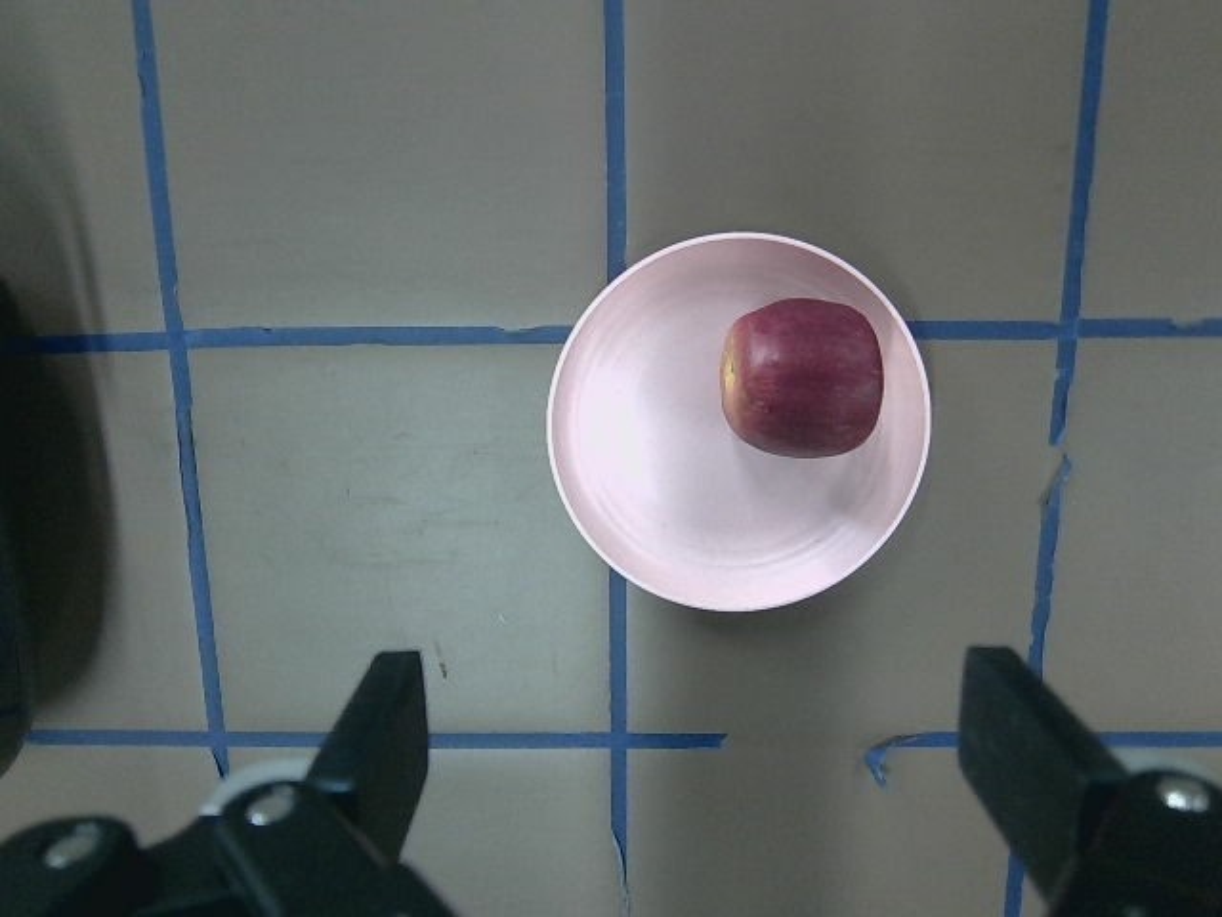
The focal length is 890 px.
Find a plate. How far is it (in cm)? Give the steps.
Location: (650, 497)
Opposite edges: (547, 423), (930, 423)
Apparent size = 930 − 547 = 383 px
Actual size ≈ 19.6 cm
Distance from the camera = focal length × actual size ÷ apparent size = 890 × 19.6 ÷ 383 = 45.5 cm
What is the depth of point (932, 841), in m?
0.532
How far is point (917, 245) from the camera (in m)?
0.464
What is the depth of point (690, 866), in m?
0.539
